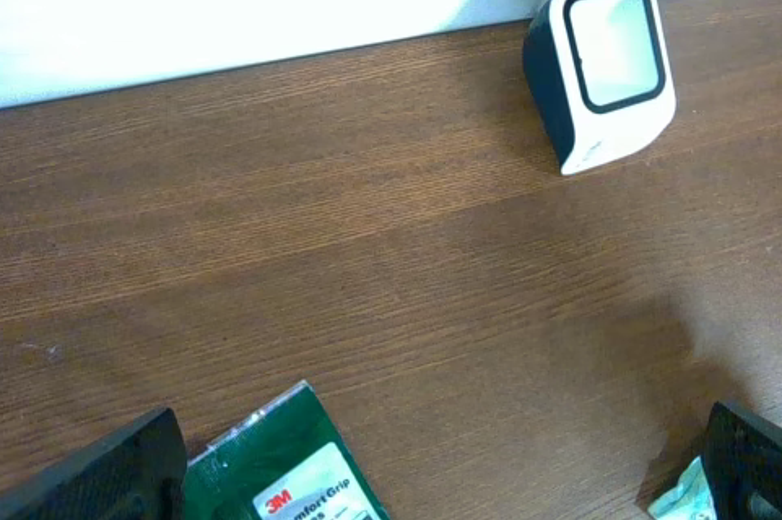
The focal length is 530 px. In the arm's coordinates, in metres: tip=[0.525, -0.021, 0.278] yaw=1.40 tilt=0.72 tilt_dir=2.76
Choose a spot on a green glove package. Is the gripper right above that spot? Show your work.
Green glove package: pixel (273, 485)
Going straight down, the gripper lands at: (369, 390)
Offset right in the image ≈ -0.059 m
Offset up in the image ≈ -0.059 m
Image right, in the arm's axes = (cos(yaw), sin(yaw)) = (cos(1.40), sin(1.40)) = (0.170, 0.985)
Image up, in the arm's axes = (-sin(yaw), cos(yaw)) = (-0.985, 0.170)
Move = offset right * image right + offset up * image up = -0.059 * (0.170, 0.985) + (-0.059) * (-0.985, 0.170) = (0.048, -0.068) m
Goal = tip + move = (0.525, -0.021) + (0.048, -0.068) = (0.573, -0.089) m
Length of the move = sqrt(0.048^2 + (-0.068)^2) = 0.083 m
Lined up (within 0.02 m)? 0.083 >= 0.02, so no
